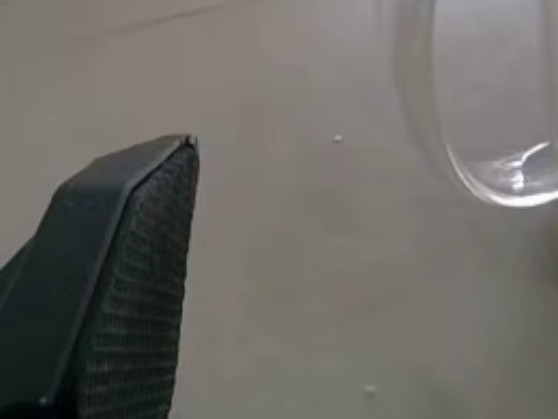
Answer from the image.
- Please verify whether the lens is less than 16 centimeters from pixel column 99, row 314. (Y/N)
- Y
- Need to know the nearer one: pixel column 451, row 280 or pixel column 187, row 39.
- Pixel column 451, row 280 is nearer the lens.
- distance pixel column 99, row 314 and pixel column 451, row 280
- roughly 10.1 centimeters
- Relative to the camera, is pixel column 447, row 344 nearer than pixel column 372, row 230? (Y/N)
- Y
